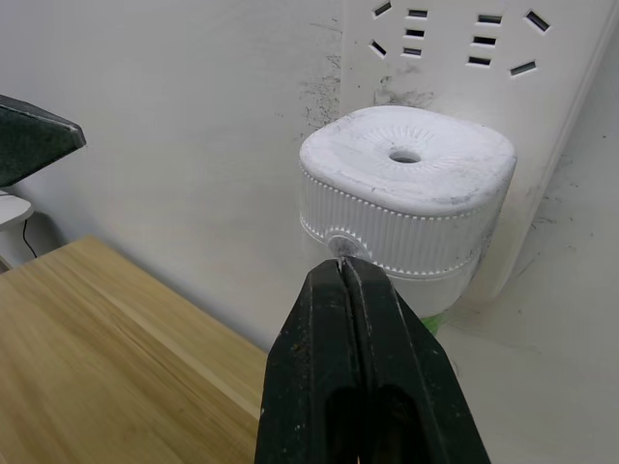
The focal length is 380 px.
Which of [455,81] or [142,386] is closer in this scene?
[455,81]

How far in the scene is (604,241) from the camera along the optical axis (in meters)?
0.148

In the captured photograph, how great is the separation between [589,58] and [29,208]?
0.784 metres

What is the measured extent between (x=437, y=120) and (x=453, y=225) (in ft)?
0.170

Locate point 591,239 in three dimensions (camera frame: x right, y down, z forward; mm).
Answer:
(112, 2, 151)

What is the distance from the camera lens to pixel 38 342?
37.0cm

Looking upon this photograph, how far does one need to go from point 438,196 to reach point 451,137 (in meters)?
0.038

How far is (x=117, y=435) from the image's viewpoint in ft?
0.952

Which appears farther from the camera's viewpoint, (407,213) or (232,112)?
(232,112)

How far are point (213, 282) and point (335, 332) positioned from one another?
34.3 cm

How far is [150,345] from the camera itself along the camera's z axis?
363mm

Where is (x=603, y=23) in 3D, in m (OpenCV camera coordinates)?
(0.081, -0.058, 0.104)

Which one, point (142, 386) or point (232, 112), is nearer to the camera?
point (232, 112)

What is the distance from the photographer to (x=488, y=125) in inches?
5.19

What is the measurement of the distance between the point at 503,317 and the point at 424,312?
0.347ft

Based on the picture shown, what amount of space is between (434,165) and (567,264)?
97 millimetres

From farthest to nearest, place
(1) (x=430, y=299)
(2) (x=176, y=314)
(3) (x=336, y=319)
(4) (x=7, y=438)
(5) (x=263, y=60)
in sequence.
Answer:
(2) (x=176, y=314)
(4) (x=7, y=438)
(5) (x=263, y=60)
(1) (x=430, y=299)
(3) (x=336, y=319)

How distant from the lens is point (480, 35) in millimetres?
122

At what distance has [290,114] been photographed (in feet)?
0.714

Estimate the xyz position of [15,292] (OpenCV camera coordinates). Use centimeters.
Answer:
(-34.7, 6.9, 43.6)

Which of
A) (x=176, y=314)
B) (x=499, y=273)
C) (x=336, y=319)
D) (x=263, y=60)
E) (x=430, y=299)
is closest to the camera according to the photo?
(x=336, y=319)

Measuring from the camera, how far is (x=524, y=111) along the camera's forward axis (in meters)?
0.124

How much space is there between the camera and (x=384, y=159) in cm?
11.1
